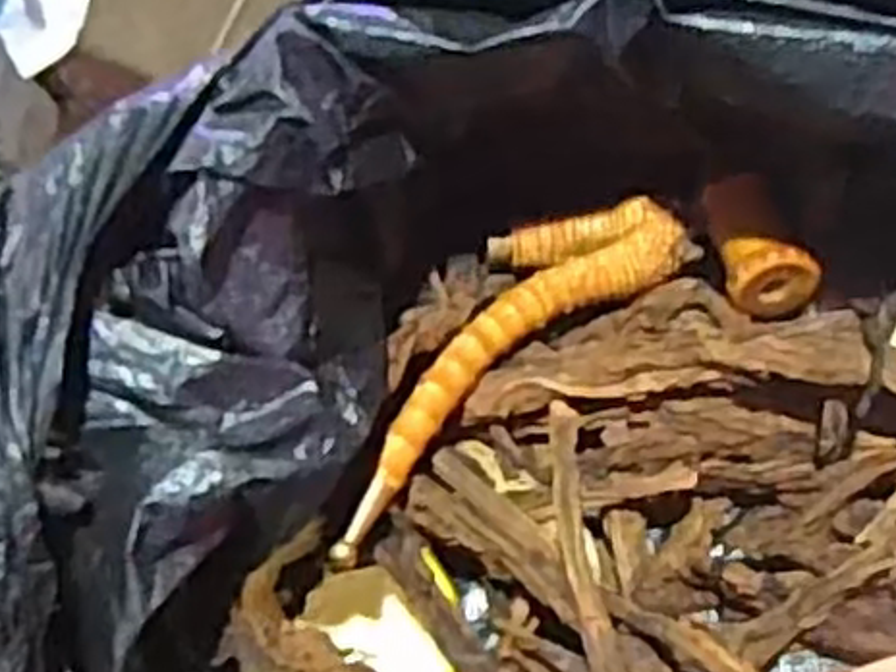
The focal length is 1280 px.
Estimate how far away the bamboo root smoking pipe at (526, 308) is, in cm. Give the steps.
Opposite edges: (332, 549), (689, 232)
Real size ≈ 13.5 cm
Size in the image = √((689 − 332)² + (549 − 232)²) = 477 px
Depth = focal length × real size ÷ size in the image = 1280 × 13.5 ÷ 477 = 36.2 cm
